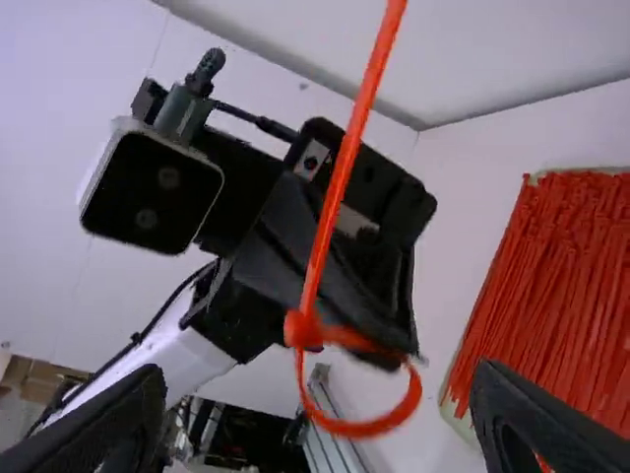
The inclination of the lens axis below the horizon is 15 deg.
